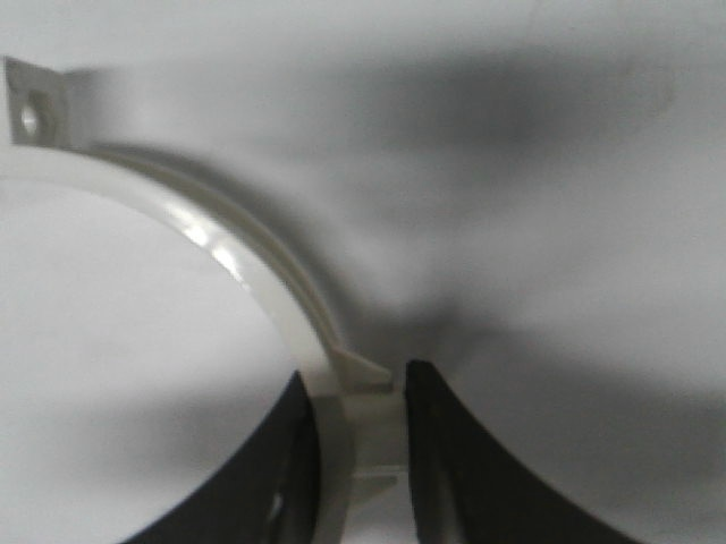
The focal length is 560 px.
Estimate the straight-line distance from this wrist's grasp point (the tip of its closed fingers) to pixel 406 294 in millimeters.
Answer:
27

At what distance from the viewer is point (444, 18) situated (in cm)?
11.6

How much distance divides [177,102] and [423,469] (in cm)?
8.8

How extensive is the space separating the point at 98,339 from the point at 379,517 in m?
0.076

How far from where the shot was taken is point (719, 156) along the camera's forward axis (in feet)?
0.397

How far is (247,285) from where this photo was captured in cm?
10.5

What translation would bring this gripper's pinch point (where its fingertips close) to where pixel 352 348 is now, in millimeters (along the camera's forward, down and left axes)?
(11, -11, 5)

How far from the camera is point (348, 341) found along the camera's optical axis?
127 mm

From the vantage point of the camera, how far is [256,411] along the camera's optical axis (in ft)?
0.426

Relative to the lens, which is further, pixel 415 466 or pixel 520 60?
pixel 520 60

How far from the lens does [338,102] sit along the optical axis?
11.8cm

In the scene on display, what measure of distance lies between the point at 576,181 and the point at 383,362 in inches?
2.29

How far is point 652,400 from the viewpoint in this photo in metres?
0.130

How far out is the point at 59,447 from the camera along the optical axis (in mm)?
131

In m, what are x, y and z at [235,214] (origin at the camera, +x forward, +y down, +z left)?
(0.117, -0.009, 0.026)

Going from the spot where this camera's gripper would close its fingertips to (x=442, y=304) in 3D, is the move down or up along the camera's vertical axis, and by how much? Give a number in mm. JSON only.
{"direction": "up", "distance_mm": 22}

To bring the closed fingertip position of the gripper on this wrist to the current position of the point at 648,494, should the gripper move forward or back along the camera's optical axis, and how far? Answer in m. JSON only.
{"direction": "forward", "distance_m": 0.018}

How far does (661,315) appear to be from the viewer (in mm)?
127

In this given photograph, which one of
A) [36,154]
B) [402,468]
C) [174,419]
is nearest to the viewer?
[402,468]

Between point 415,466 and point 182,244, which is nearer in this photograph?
point 415,466

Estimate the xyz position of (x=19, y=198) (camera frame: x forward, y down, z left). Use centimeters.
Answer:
(12.1, -1.3, 7.3)

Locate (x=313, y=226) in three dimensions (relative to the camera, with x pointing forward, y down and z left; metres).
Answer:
(0.123, -0.007, 0.010)

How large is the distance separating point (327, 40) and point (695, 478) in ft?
0.432

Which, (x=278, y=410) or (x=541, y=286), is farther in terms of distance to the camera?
(x=541, y=286)

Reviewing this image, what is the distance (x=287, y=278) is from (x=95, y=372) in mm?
53

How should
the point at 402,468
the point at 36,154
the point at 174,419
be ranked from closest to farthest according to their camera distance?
the point at 402,468
the point at 36,154
the point at 174,419

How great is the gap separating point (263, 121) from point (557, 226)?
6.8 cm
